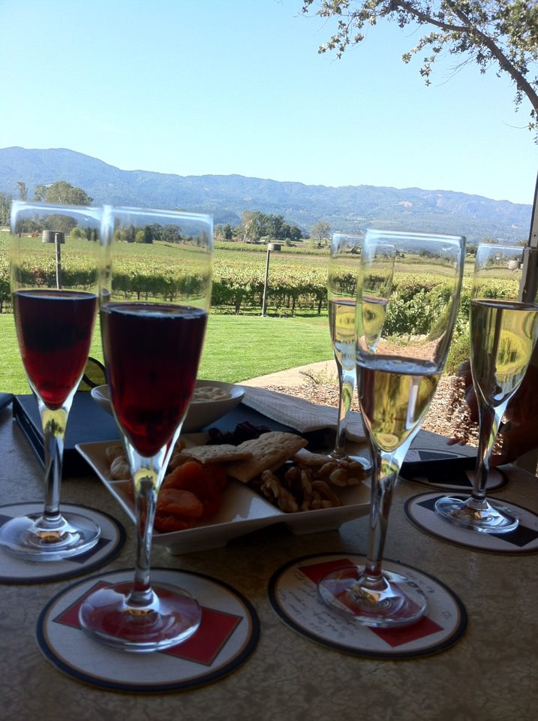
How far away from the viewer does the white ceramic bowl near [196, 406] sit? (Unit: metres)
It's 0.746 metres away.
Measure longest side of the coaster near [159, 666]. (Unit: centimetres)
Best guess, 10.5 centimetres.
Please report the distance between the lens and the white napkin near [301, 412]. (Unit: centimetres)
It's about 82.4 centimetres away.
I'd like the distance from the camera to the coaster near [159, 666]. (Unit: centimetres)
46.1 centimetres, roughly.
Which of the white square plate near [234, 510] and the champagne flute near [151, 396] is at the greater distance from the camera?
It's the white square plate.
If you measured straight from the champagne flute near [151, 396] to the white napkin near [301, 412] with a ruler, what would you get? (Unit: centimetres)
About 35.1 centimetres.
